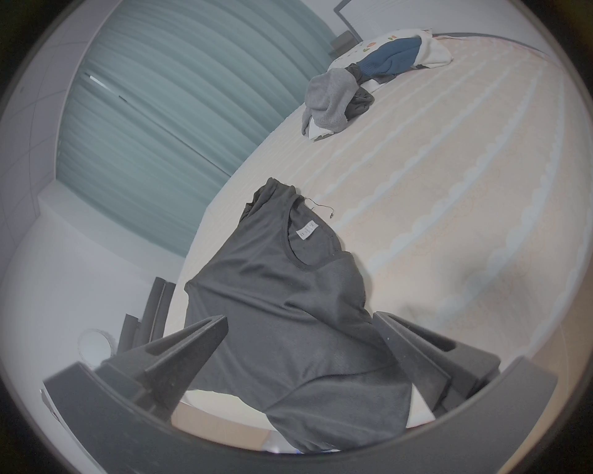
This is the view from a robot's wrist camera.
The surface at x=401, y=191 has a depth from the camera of 17cm.
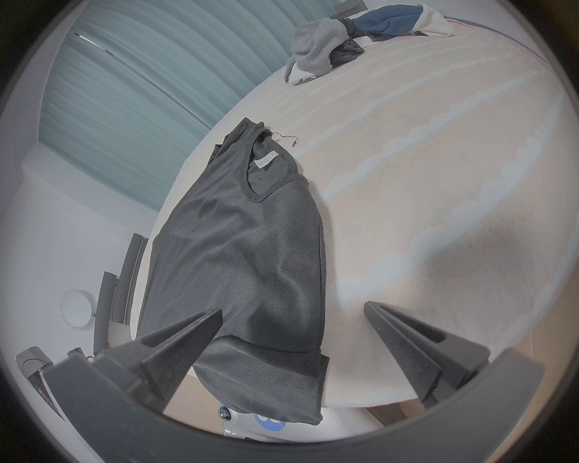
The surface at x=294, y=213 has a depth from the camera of 12cm.
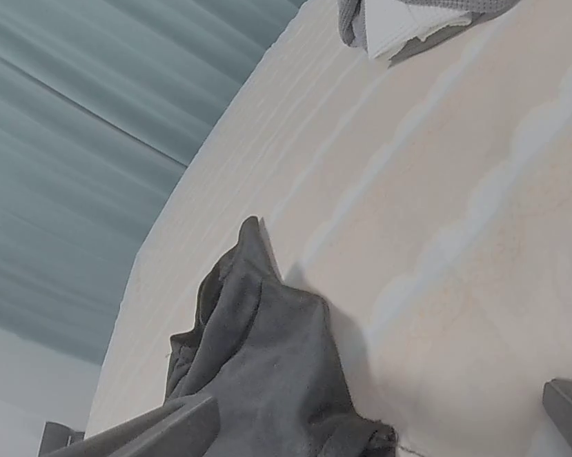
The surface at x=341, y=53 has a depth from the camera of 34cm.
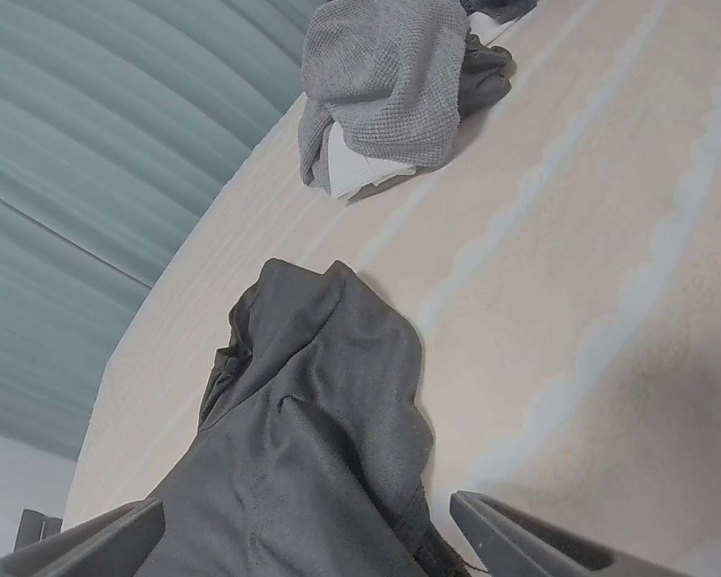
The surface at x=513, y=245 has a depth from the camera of 15cm.
